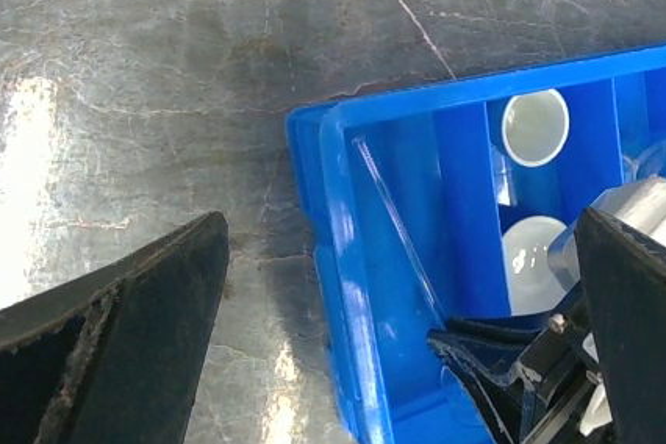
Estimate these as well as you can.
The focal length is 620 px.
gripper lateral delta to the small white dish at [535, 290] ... right by 80 mm
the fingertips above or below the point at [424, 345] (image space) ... above
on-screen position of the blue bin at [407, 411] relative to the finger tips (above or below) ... below
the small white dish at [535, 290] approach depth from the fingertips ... 90 mm
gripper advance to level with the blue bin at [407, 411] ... 27 mm
